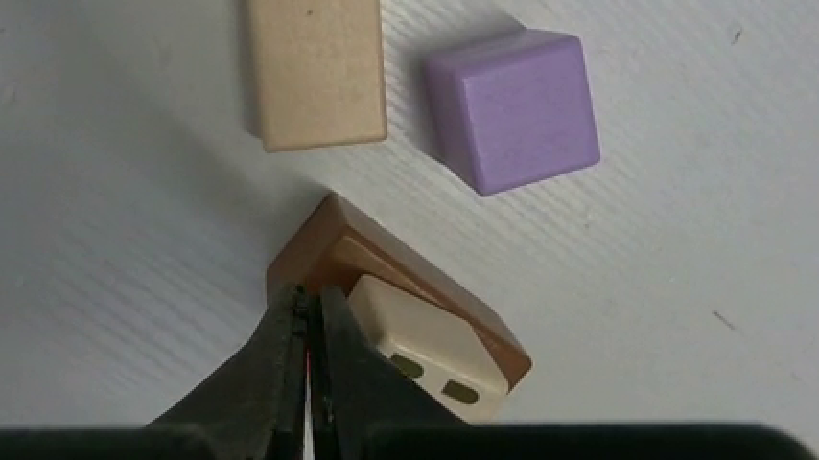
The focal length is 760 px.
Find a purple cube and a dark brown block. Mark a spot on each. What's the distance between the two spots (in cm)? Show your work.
Purple cube: at (511, 112), depth: about 16.3 cm
Dark brown block: at (355, 261), depth: about 16.8 cm
Offset in the image plane: about 4.7 cm
Depth offset = 16.8 - 16.3 = 0.5 cm
Distance = sqrt(offset in the image plane^2 + depth offset^2) = sqrt(4.7^2 + 0.5^2) = 4.7 cm
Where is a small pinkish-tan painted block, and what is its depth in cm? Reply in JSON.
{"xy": [426, 342], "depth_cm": 14.8}
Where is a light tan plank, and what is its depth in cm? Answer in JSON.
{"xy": [309, 10], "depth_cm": 16.7}
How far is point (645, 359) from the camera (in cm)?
21.7
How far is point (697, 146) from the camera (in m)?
0.202
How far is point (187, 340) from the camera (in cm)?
20.0
